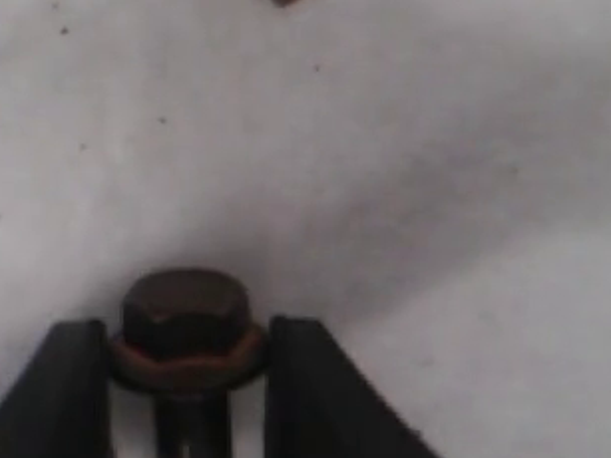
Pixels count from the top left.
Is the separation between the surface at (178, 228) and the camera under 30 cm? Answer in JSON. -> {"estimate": true}
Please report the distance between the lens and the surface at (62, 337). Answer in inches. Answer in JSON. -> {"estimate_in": 4.3}
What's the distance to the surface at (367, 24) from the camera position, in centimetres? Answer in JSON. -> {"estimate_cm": 14.2}
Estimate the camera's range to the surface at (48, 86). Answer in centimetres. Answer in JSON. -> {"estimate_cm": 13.1}
